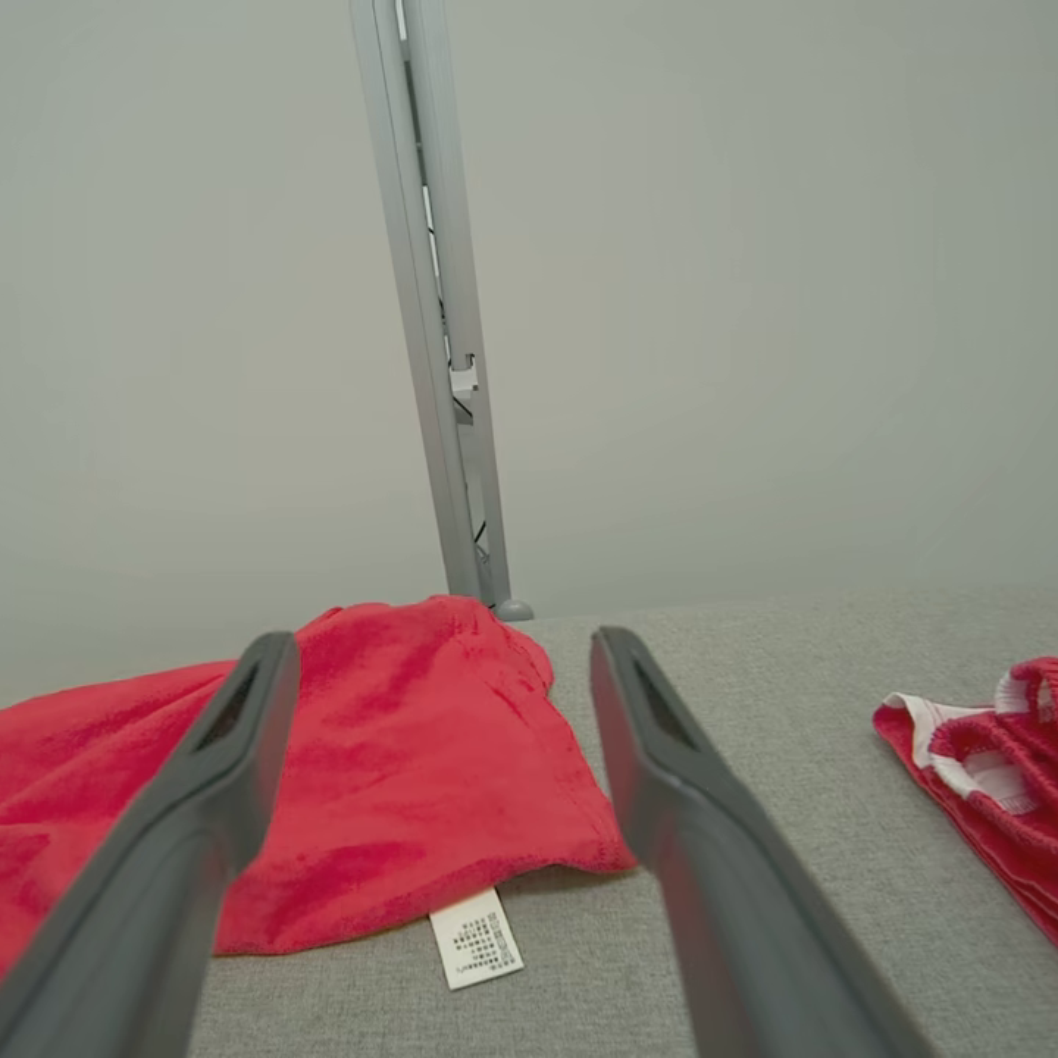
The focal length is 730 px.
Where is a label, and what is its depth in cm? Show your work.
Position in the image: (476, 945)
Edges: (461, 901), (487, 979)
Size in the image = √((487 − 461)² + (979 − 901)²) = 82 px
True size ≈ 2.6 cm
Depth = focal length × true size ÷ size in the image = 730 × 2.6 ÷ 82 = 23.1 cm
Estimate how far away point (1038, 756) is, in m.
0.260
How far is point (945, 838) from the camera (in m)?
0.251
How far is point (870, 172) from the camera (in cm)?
58.0
